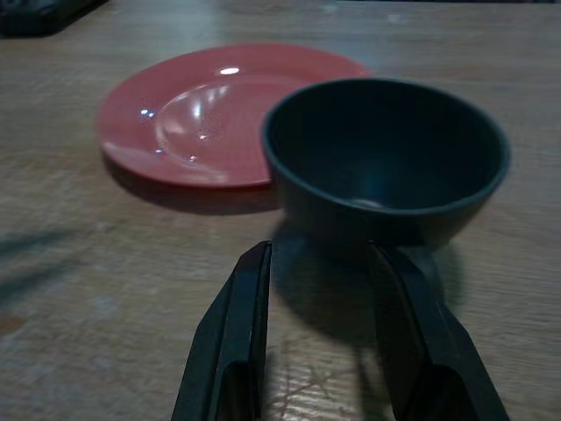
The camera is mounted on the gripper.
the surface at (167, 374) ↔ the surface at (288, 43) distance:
14.5 inches.
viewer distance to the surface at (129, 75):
13.7 inches.
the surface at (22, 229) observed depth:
7.8 inches.
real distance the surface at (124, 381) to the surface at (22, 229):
4.7 inches.
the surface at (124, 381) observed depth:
5.3 inches.
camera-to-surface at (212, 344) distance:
2.7 inches.
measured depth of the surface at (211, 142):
9.8 inches.
